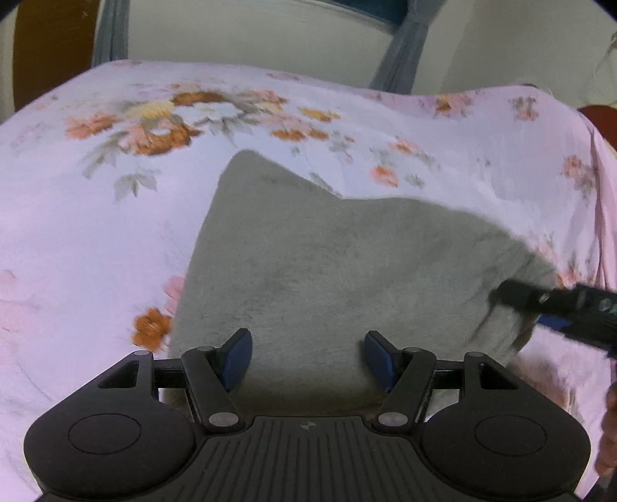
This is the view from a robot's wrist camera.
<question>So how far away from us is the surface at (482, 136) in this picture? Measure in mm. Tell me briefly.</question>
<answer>That's 669 mm.</answer>
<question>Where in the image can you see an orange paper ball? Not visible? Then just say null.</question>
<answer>null</answer>
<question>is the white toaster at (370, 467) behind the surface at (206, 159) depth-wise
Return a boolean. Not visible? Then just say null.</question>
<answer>null</answer>
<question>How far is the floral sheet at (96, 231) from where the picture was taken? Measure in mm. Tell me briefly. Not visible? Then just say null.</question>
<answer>Around 219 mm.</answer>
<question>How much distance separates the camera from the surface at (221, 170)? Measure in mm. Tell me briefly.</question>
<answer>336 mm or so.</answer>
